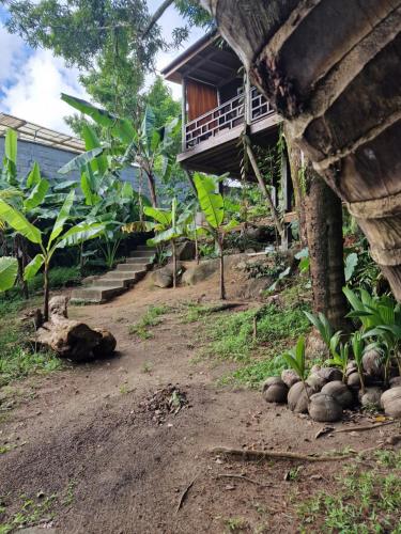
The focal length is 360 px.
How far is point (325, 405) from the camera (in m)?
2.473
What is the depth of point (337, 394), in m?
2.625
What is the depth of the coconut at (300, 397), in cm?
268.8
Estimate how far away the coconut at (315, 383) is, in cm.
278.1
